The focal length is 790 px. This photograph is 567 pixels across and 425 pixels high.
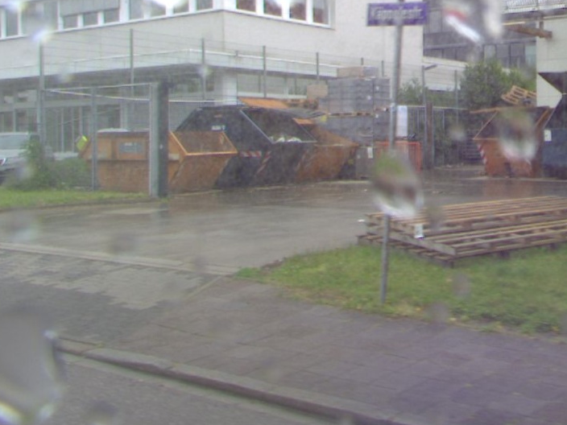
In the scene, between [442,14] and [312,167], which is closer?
[312,167]

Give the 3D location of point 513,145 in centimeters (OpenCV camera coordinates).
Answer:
(671, -185, 2242)

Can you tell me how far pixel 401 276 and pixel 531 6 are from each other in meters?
16.0

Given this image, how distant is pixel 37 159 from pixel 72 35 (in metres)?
16.0

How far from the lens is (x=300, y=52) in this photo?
3232cm

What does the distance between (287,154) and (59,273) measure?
1179cm

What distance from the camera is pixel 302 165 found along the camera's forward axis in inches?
886

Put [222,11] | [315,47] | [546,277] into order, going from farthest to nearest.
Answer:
[315,47] > [222,11] > [546,277]

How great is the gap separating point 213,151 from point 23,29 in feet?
74.2

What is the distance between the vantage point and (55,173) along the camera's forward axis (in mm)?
21414

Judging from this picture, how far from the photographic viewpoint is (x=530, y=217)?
10.1m

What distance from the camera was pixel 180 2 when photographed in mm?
35603

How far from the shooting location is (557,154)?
21310mm

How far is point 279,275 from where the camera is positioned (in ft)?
28.5

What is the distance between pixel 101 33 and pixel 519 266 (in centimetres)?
2943

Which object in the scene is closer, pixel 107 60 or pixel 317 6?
pixel 107 60

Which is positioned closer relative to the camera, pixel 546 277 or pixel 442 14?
pixel 546 277

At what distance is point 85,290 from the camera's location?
29.8ft

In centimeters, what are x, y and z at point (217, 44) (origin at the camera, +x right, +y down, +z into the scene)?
(-234, -593, 2993)

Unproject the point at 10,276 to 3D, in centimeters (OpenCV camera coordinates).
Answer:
(-305, 68, 1022)

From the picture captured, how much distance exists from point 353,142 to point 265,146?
3830mm

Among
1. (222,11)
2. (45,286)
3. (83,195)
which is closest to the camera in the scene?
(45,286)

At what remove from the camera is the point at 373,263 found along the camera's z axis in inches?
339
